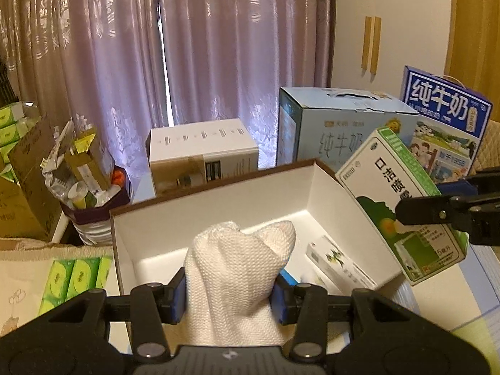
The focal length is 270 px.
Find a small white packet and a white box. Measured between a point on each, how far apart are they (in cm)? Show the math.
Small white packet: pixel (341, 268), depth: about 37.1 cm
White box: pixel (201, 153), depth: about 42.2 cm
Gap in the image plane: about 27.8 cm
Depth gap = 42.2 - 37.1 = 5.1 cm
Total distance = sqrt(gap in the image plane^2 + depth gap^2) = sqrt(27.8^2 + 5.1^2) = 28.3 cm
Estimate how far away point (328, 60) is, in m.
1.150
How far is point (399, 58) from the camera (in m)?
0.620
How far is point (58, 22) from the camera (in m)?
0.919
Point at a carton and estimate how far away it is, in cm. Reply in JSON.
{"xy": [392, 196], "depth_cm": 16.7}
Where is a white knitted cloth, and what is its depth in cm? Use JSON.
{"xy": [237, 271], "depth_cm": 11.9}
